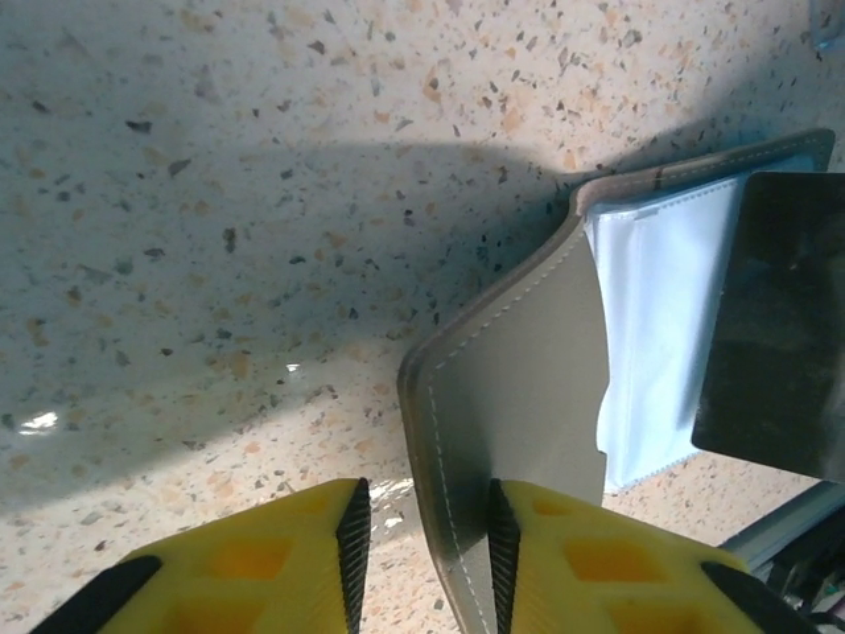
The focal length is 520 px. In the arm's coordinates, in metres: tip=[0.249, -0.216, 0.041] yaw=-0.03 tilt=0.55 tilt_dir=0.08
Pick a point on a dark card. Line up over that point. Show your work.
Dark card: pixel (779, 317)
Where the gripper would land: (429, 505)
Error right in the picture ≈ 0.107 m
Error up in the picture ≈ 0.014 m
Picture right, in the arm's axes = (cos(yaw), sin(yaw)) = (cos(-0.03), sin(-0.03)) = (1.000, -0.030)
Picture up, in the arm's axes = (-sin(yaw), cos(yaw)) = (0.030, 1.000)
Move = error right * picture right + error up * picture up = 0.107 * (1.000, -0.030) + 0.014 * (0.030, 1.000) = (0.107, 0.011) m
Target = tip + move = (0.249, -0.216) + (0.107, 0.011) = (0.356, -0.205) m
Distance to move = sqrt(0.107^2 + 0.011^2) = 0.108 m
Lined up already (within 0.02 m)? 0.108 >= 0.02, so no
